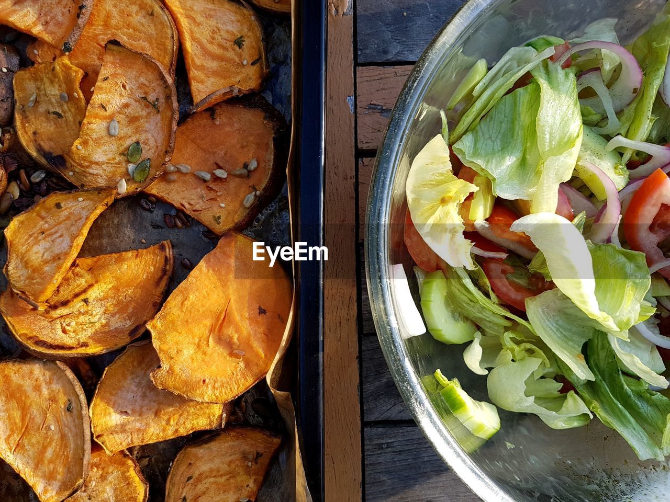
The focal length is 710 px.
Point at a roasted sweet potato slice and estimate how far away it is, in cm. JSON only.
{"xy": [222, 324], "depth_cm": 37.3}
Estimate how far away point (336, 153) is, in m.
0.40
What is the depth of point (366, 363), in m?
0.40
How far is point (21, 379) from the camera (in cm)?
37.2
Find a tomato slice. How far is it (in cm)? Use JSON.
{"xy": [515, 286], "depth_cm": 31.7}
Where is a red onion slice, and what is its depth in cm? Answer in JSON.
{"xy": [624, 79], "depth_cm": 31.9}
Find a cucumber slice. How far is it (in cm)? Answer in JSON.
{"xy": [443, 312], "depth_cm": 31.7}
